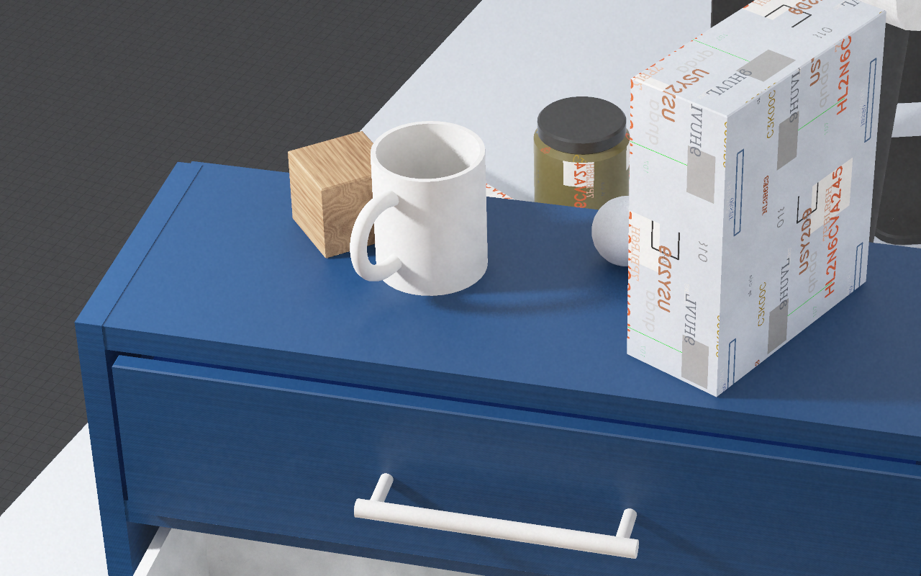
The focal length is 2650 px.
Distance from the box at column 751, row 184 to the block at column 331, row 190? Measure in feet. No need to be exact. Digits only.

1

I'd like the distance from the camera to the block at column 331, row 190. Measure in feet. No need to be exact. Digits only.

5

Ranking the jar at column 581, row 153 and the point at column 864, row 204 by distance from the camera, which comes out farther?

jar at column 581, row 153

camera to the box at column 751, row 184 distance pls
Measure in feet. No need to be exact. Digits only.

5

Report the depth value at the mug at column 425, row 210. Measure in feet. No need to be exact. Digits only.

5

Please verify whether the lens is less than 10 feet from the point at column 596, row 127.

Yes

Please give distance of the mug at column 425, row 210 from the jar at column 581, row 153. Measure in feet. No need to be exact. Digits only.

3

